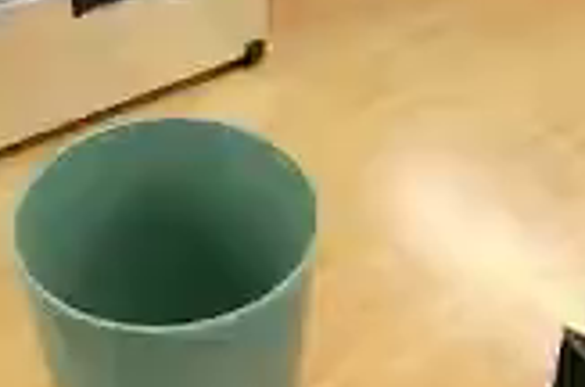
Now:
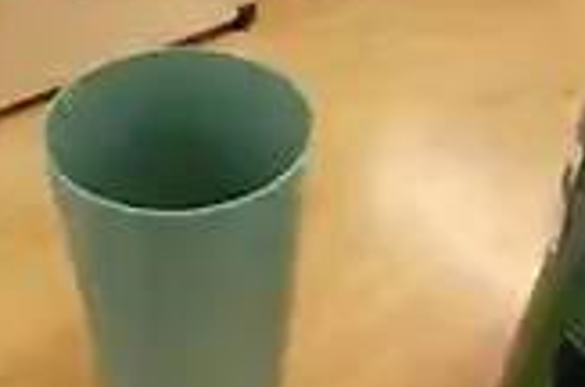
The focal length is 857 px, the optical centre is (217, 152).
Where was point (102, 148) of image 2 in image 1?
[85, 226]
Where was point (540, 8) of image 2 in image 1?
[564, 47]
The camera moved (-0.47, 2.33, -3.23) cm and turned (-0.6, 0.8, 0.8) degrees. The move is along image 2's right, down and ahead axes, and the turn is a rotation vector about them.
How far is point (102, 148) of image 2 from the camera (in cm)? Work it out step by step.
In image 1: (85, 226)
Lens distortion: small
Without the rotation = (85, 226) rotated by (0.6, -0.8, -0.8) degrees = (74, 219)
Shift in y = 219 - 148 = 71 px
Pixels from centre = 219 - 152 = 67 px
Depth = (focal length · move down - pixels from centre · move ahead) / shift = (857 · 2.33 - 67 · (-3.23)) / 71 = (1996.81 - (-216.41)) / 71 = 2213.22 / 71 = 31.2 cm
